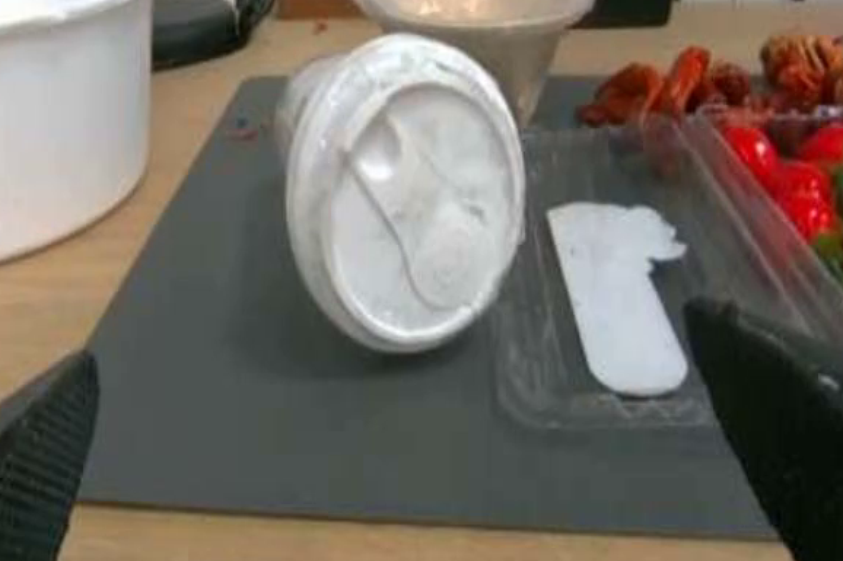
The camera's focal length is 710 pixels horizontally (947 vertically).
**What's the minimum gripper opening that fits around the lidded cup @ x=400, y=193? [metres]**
0.085 m

